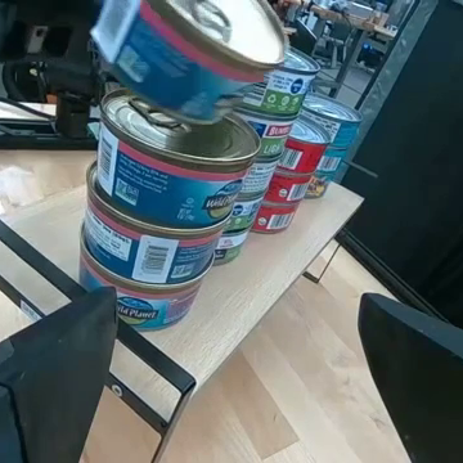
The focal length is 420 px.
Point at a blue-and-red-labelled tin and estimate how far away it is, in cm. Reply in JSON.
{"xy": [192, 49], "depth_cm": 14.9}
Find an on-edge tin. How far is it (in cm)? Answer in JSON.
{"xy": [148, 252], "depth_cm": 21.7}
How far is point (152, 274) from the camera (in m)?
0.226
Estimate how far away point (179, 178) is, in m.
0.192
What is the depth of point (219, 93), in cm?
16.6
